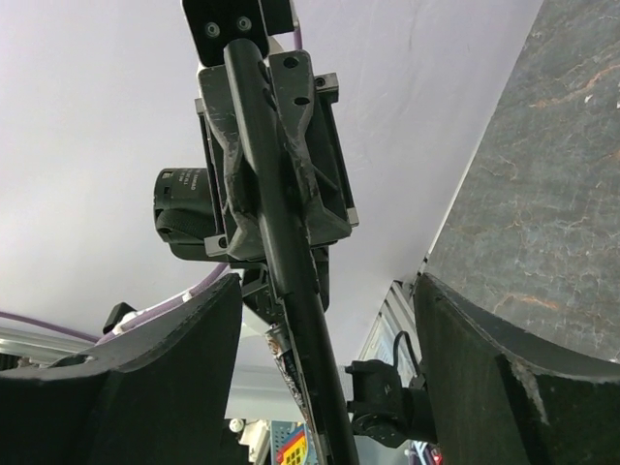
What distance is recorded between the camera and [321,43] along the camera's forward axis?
2.129 feet

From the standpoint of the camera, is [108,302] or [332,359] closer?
[332,359]

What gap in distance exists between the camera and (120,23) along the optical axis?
2.014 feet

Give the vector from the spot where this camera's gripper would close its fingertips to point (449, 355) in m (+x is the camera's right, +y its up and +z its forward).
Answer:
(0.028, -0.013, -0.047)

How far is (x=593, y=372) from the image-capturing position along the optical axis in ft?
0.20

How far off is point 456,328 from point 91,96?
69.7 cm

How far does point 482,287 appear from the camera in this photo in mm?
547

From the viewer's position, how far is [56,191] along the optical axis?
69.5 cm

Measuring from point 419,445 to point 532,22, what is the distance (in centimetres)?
63.7

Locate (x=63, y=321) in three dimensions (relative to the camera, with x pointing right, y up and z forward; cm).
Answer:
(-44.7, -16.2, 78.2)

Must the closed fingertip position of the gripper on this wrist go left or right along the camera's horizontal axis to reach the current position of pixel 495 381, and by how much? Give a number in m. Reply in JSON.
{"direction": "right", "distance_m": 0.027}

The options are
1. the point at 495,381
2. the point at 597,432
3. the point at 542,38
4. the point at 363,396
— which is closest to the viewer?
the point at 597,432

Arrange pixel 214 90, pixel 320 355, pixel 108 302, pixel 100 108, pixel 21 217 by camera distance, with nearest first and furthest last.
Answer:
1. pixel 320 355
2. pixel 214 90
3. pixel 100 108
4. pixel 21 217
5. pixel 108 302

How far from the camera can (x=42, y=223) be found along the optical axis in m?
0.71

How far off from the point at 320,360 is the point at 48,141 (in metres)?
0.70

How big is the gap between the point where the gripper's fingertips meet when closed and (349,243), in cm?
63.5

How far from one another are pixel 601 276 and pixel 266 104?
1.262 feet

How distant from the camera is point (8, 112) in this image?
64.5 cm

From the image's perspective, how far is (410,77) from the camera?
679mm

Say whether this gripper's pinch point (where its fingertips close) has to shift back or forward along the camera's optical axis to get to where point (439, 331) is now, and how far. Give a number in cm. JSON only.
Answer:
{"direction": "back", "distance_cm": 3.8}

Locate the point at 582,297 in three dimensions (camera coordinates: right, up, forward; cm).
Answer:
(26.7, -6.4, 39.2)

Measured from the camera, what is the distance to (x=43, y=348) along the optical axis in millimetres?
775

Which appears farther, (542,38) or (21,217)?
(21,217)

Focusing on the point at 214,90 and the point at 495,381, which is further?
the point at 214,90

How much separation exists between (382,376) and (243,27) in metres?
0.42

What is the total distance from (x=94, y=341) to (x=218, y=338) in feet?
2.64

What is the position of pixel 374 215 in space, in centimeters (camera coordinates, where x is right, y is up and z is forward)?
(11.9, 3.1, 76.3)
